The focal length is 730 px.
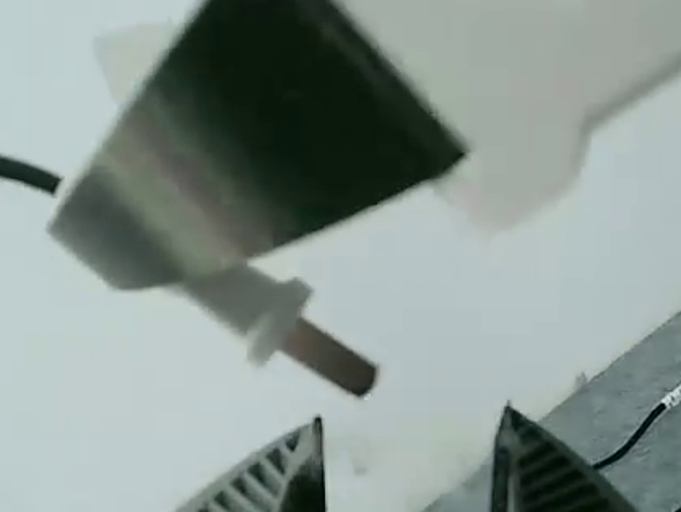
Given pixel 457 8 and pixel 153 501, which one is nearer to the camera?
pixel 457 8

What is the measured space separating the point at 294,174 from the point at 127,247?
0.034m

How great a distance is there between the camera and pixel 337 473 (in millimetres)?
498

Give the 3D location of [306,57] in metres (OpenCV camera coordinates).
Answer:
(-0.003, -0.016, 0.063)

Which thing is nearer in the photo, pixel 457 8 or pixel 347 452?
pixel 457 8

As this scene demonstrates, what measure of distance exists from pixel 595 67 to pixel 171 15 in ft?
1.542

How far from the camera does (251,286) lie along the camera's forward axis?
13.1 cm

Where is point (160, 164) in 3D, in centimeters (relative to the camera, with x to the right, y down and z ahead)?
(-1.9, -1.0, 8.1)

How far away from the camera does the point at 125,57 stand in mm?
479

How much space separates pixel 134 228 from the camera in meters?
0.092

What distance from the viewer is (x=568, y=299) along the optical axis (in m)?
0.582

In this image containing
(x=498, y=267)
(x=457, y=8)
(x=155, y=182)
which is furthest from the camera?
(x=498, y=267)

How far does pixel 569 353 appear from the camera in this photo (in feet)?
1.890

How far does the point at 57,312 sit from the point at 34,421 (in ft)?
0.213

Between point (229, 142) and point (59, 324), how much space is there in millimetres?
414

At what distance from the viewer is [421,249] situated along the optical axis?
1.773ft

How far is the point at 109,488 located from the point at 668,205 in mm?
500

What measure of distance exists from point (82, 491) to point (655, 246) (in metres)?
0.485

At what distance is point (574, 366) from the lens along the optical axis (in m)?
0.577

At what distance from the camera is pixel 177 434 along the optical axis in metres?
0.467

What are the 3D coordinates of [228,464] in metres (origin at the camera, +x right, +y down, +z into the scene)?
(-0.073, 0.135, 0.476)

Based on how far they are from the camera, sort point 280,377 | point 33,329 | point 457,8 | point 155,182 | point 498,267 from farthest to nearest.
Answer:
1. point 498,267
2. point 280,377
3. point 33,329
4. point 155,182
5. point 457,8

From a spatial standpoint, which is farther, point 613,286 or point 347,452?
point 613,286
